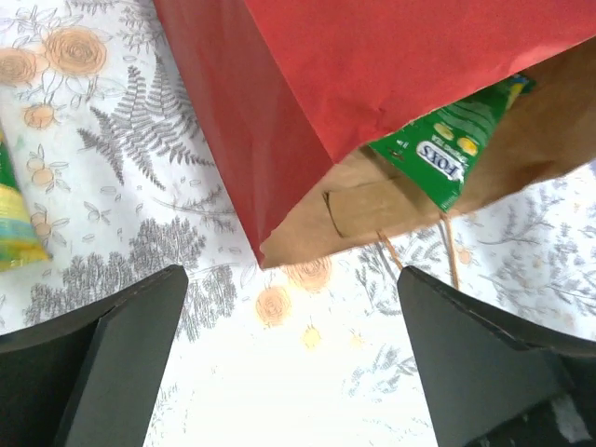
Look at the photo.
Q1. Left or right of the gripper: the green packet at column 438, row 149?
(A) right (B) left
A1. (A) right

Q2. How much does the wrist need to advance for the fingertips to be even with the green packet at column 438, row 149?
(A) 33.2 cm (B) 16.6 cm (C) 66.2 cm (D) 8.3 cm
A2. (B) 16.6 cm

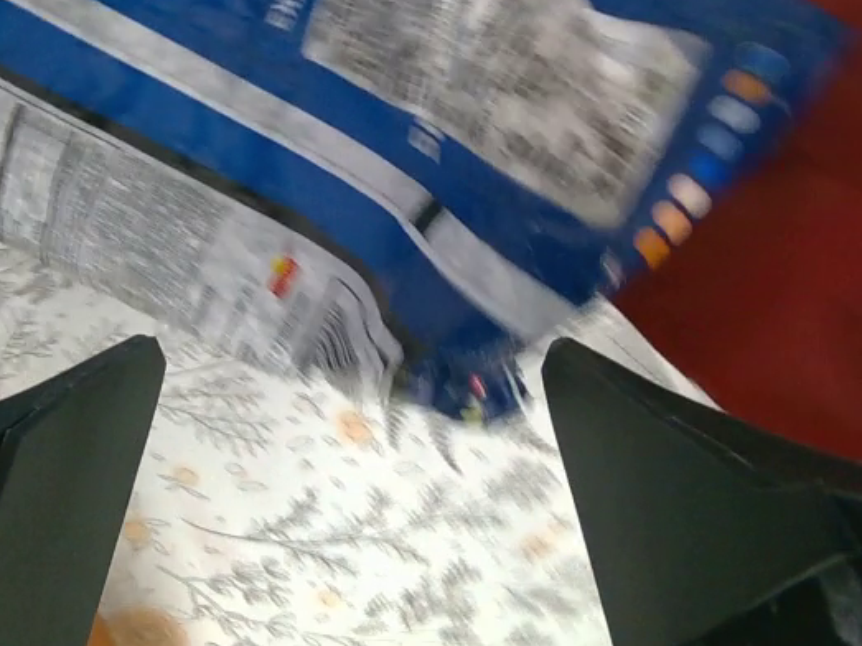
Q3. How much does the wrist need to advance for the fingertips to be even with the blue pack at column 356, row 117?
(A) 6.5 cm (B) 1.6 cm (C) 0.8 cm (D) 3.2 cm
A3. (A) 6.5 cm

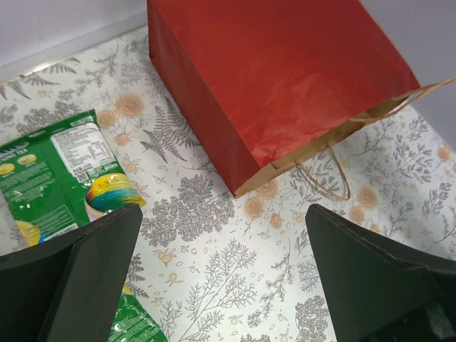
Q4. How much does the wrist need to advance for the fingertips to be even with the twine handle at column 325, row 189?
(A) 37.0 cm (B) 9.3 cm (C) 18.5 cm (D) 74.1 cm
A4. (C) 18.5 cm

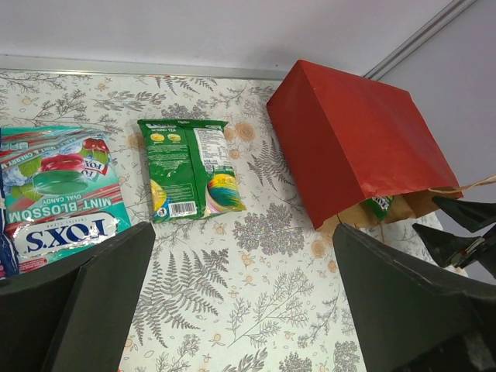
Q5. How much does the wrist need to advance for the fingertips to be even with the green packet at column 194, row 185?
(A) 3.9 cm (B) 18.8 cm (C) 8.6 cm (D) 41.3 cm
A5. (B) 18.8 cm

